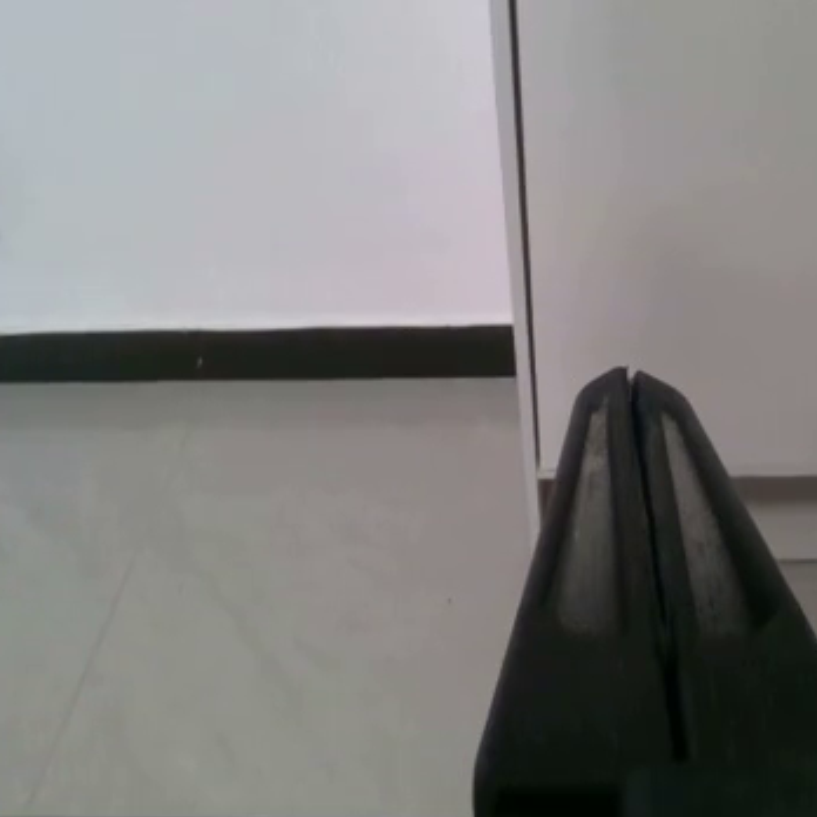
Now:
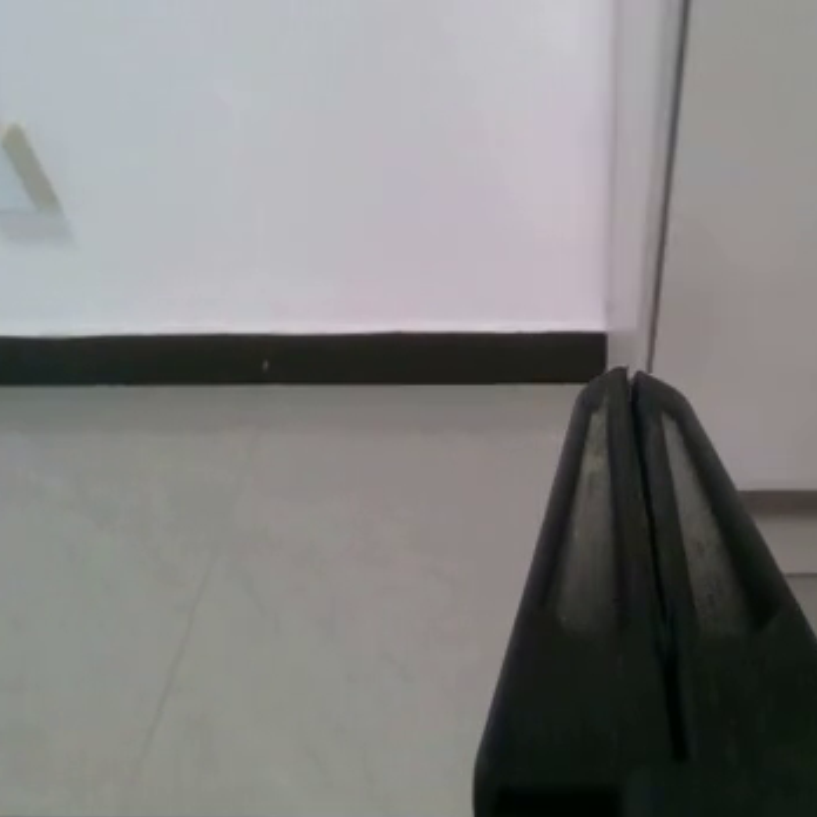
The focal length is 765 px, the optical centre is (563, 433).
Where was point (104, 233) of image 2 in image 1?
[27, 232]
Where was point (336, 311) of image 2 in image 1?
[263, 307]
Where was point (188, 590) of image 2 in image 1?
[110, 582]
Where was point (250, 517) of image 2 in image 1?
[175, 511]
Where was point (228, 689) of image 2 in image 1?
[142, 678]
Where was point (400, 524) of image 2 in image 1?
[322, 516]
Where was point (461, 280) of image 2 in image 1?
[384, 275]
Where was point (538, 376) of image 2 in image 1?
[469, 370]
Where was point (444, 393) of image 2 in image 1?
[375, 387]
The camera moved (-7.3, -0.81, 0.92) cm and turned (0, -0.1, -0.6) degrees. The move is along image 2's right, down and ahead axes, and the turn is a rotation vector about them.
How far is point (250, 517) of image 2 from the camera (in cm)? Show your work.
Match in image 1: (175, 511)
Lens distortion: small
Without the rotation = (175, 511) rotated by (0, 0.1, 0.6) degrees = (176, 507)
Disparity in x = 176 - 250 = -74 px
Pixels from centre = 176 - 563 = -387 px
Depth = (focal length × move right - pixels from centre × move ahead) / disparity = (765 × (-7.3) - (-387) × 0.92) / (-74) = (-5584.5 - (-356.04)) / (-74) = -5228.46 / (-74) = 70.7 cm
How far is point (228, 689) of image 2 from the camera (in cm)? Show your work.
Match in image 1: (142, 678)
Lens distortion: small
Without the rotation = (142, 678) rotated by (0, 0.1, 0.6) degrees = (141, 673)
Disparity in x = 141 - 228 = -87 px
Pixels from centre = 141 - 563 = -422 px
Depth = (focal length × move right - pixels from centre × move ahead) / disparity = (765 × (-7.3) - (-422) × 0.92) / (-87) = (-5584.5 - (-388.24)) / (-87) = -5196.26 / (-87) = 59.7 cm
